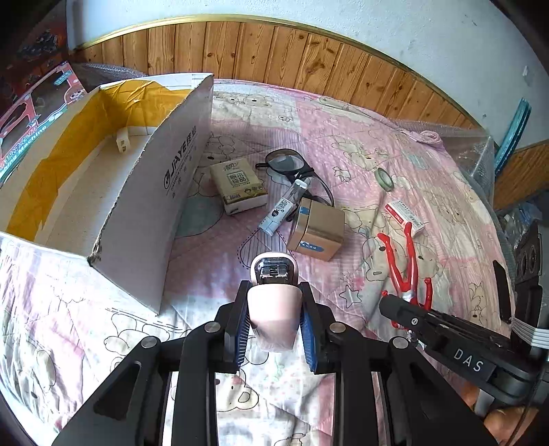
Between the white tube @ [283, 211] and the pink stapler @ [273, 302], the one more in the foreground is the pink stapler.
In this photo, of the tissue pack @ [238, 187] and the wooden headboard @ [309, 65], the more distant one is the wooden headboard.
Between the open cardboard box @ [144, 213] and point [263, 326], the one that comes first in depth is point [263, 326].
